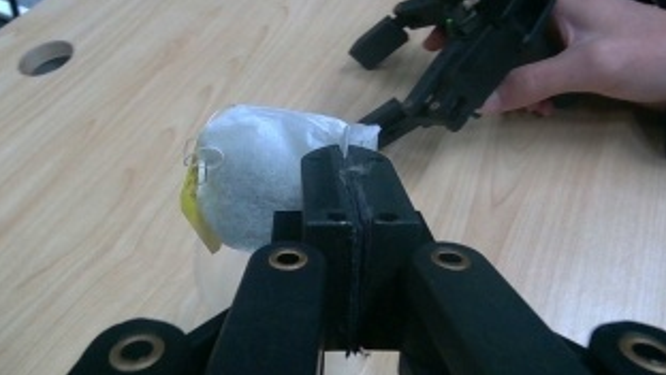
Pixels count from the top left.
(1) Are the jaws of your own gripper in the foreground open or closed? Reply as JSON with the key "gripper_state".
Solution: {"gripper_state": "closed"}
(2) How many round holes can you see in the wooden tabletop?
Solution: One
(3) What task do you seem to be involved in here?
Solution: Handling a tea bag with grippers
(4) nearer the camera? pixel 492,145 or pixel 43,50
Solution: Pixel 492,145.
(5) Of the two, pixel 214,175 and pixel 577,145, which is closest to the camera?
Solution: Pixel 214,175.
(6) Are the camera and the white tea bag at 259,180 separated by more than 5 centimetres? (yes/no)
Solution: Yes.
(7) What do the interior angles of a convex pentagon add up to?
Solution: The interior angles of a convex pentagon add up to 540 degrees.
